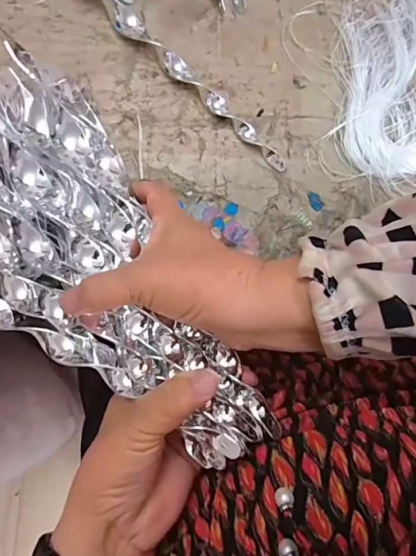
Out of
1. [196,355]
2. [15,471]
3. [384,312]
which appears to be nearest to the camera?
[384,312]

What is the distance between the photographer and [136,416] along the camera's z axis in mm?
231

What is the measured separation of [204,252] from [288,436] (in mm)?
122

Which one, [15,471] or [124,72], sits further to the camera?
[15,471]

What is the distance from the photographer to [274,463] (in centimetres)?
24.0

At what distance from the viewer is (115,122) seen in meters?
0.336

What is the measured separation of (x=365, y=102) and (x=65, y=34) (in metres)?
0.273

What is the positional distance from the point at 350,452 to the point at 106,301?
156 mm

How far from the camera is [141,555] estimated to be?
9.56 inches

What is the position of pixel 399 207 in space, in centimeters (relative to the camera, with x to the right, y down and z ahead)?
(10.3, -3.9, 22.3)

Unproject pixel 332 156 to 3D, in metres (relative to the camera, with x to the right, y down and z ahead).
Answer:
(0.106, -0.104, 0.347)

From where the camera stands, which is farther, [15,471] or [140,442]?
[15,471]

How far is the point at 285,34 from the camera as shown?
1.190 feet

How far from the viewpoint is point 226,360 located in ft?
0.849

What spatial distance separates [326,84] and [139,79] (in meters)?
0.166

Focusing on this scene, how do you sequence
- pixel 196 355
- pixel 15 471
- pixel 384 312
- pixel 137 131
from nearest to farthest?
pixel 384 312 → pixel 196 355 → pixel 137 131 → pixel 15 471

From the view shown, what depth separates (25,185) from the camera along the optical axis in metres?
0.255

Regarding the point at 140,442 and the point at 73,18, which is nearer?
the point at 140,442

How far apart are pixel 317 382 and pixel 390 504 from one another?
9.7cm

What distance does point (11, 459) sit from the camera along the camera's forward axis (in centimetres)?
71.1

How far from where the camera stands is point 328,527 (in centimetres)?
21.1

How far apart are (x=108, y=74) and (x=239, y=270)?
0.237m

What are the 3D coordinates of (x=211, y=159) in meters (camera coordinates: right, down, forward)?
(0.003, -0.100, 0.339)
